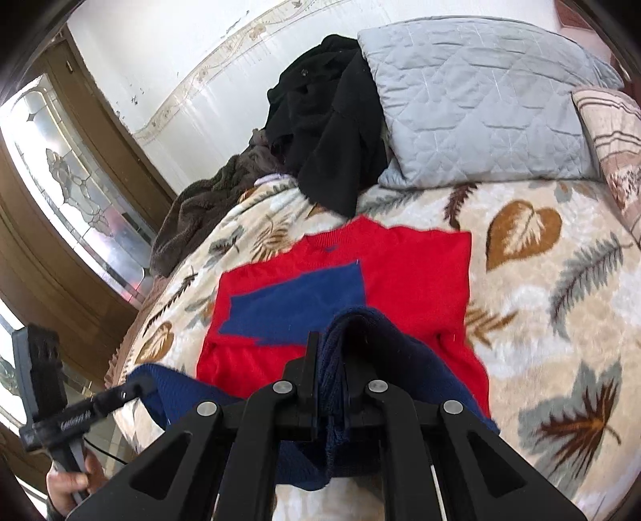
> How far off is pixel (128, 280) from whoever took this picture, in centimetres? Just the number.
85.5
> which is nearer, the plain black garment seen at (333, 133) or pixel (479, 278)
pixel (479, 278)
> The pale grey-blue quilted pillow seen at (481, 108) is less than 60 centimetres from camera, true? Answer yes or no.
yes
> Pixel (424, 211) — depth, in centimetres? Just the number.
37.7
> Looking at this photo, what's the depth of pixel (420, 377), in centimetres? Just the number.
11.6
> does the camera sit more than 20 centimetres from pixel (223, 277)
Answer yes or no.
yes
